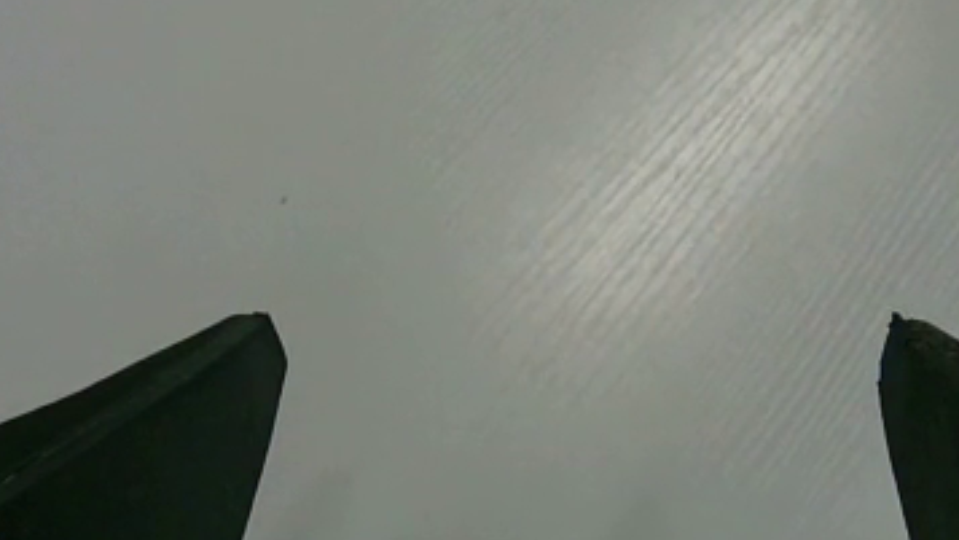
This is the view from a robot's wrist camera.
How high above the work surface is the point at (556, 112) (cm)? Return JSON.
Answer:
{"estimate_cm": 0}
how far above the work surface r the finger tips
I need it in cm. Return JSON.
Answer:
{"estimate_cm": 20}
